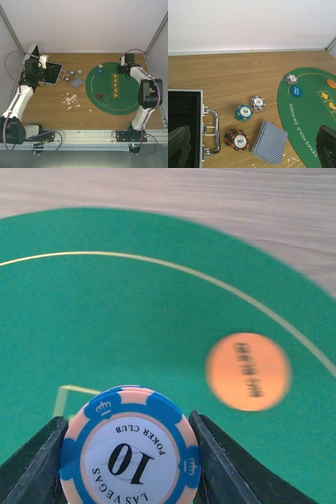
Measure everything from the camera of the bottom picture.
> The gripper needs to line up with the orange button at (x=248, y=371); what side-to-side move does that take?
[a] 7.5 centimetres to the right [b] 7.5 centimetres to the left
[a] 7.5 centimetres to the right
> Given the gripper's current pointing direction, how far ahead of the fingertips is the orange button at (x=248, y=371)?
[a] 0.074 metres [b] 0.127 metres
[a] 0.074 metres
